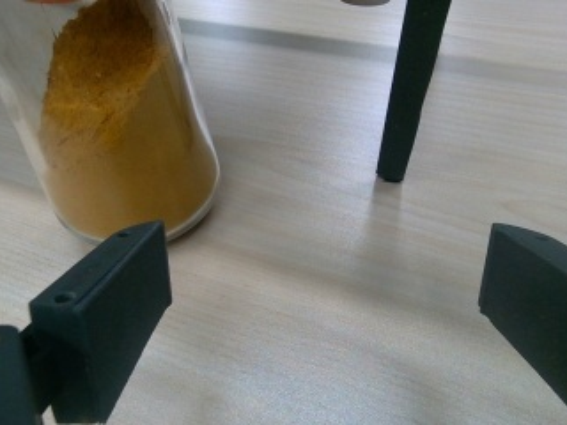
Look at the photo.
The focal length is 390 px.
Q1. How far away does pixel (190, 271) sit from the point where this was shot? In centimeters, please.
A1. 22.6

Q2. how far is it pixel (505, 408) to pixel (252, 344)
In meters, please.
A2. 0.120

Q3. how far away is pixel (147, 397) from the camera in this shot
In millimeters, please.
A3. 179

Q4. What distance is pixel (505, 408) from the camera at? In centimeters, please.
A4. 17.0

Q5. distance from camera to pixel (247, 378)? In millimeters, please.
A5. 184

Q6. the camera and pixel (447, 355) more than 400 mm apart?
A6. No

